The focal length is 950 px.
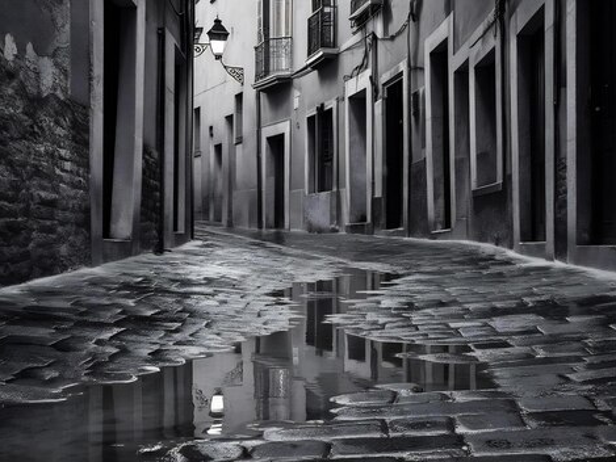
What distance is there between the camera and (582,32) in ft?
27.8

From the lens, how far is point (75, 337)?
494 centimetres

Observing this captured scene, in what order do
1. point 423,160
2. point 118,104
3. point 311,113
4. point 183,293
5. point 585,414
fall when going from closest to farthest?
point 585,414 → point 183,293 → point 118,104 → point 423,160 → point 311,113

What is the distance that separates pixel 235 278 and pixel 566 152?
3310mm

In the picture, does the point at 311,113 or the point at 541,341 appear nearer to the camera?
the point at 541,341

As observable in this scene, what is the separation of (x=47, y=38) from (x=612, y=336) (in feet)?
16.6

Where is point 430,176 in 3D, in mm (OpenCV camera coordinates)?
(1900, -848, 14763)

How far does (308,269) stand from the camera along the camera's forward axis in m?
10.1

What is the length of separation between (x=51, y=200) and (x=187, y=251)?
4.94m

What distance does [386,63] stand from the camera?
17.7 metres

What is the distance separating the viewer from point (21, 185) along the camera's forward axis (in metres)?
6.94

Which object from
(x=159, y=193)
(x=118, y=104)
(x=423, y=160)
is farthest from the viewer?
(x=423, y=160)

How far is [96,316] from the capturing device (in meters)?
5.72

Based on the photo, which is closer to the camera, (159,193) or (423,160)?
(159,193)

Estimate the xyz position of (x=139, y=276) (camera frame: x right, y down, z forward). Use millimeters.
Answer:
(-1446, 390, 8269)

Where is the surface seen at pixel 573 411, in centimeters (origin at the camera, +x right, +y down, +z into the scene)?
(90, 61, 320)

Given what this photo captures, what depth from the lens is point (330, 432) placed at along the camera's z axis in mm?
3017

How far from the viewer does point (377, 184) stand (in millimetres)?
17790

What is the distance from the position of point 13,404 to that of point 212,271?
600 cm

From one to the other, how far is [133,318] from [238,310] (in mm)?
936

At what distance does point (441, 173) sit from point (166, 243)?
15.1 ft

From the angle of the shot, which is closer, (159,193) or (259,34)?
(159,193)

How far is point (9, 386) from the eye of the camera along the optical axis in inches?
148
